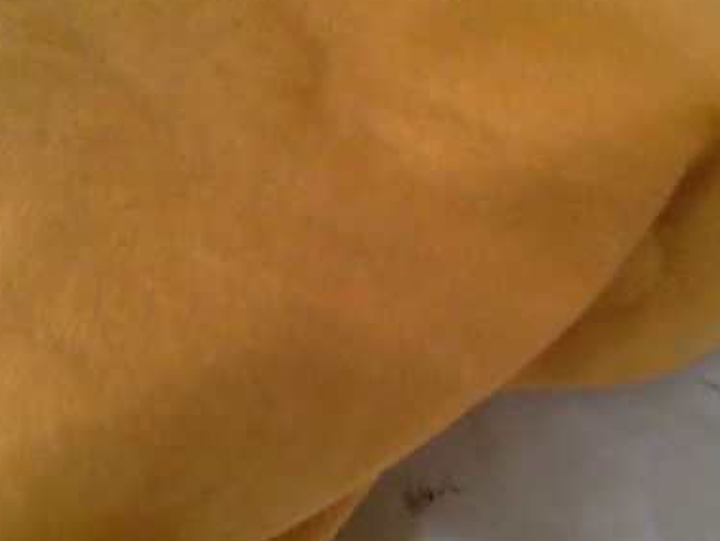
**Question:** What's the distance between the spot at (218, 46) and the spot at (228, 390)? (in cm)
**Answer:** 4cm.

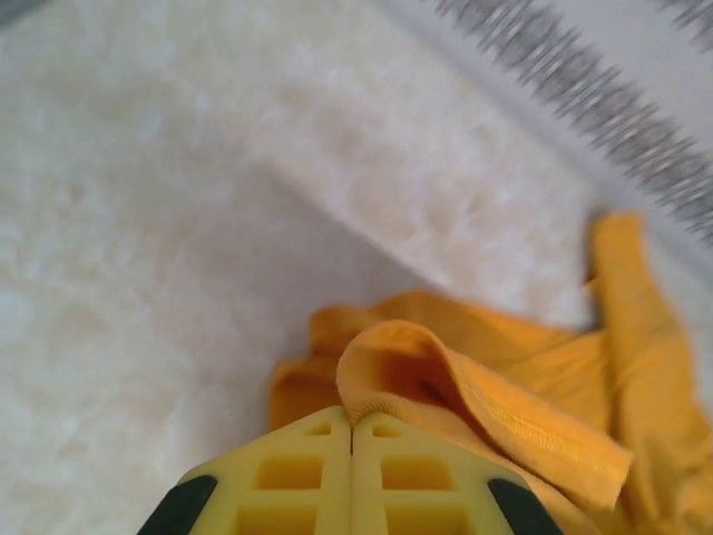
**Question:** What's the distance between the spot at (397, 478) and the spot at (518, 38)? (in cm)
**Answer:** 51cm.

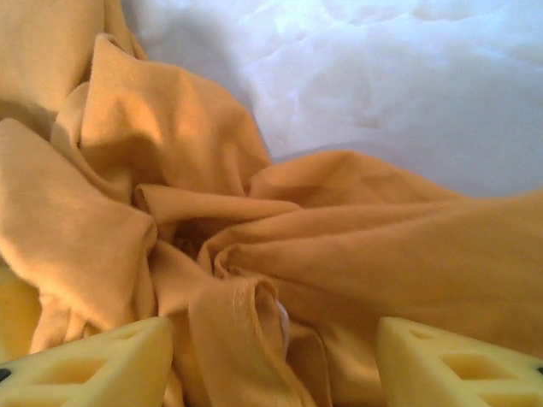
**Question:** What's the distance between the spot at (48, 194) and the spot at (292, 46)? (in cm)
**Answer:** 11cm.

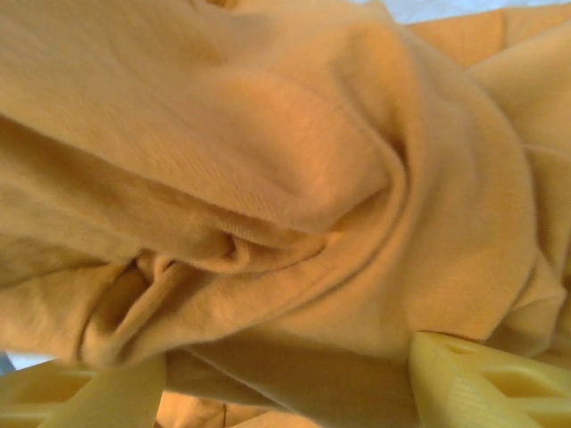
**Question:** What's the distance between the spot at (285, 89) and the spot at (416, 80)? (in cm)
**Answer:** 3cm.

